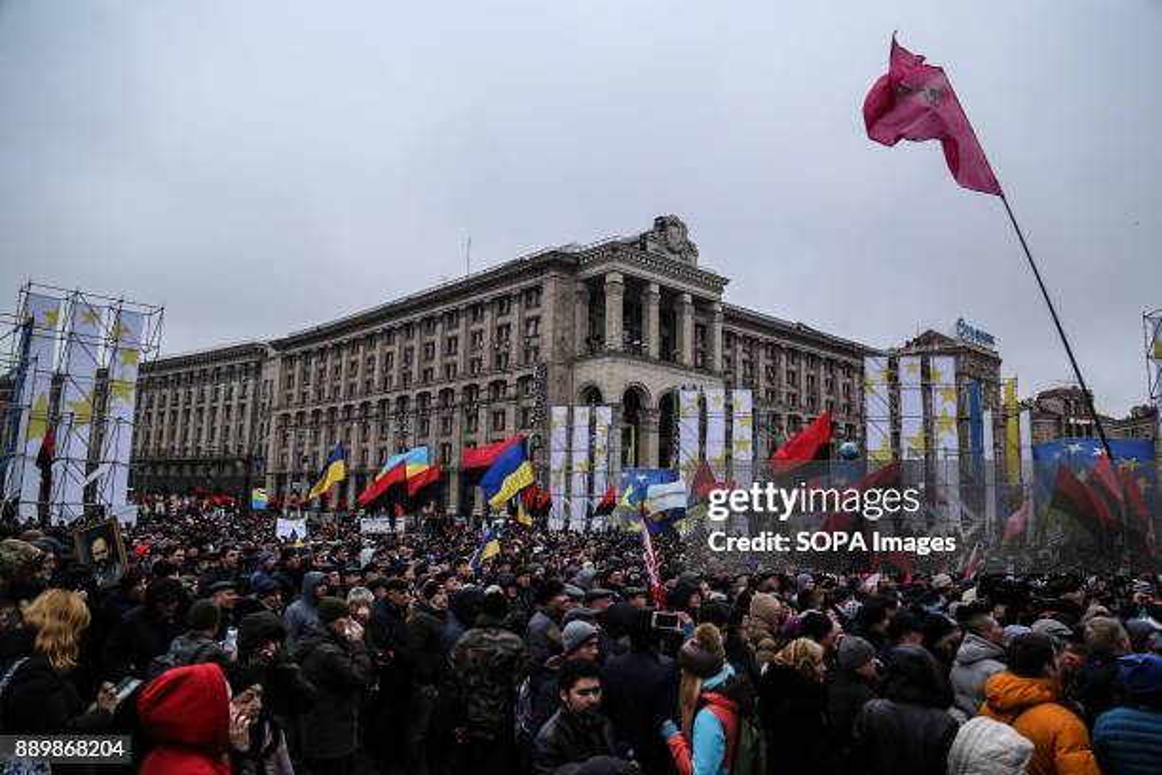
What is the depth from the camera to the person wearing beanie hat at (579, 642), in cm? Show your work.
Edges: (578, 618), (578, 659)
Real size parallel to the image plane ≈ 25.5 cm
Size in the image = 659 − 618 = 41 px
Focal length ≈ 810 px
Depth = focal length × real size ÷ size in the image = 810 × 25.5 ÷ 41 = 503.8 cm
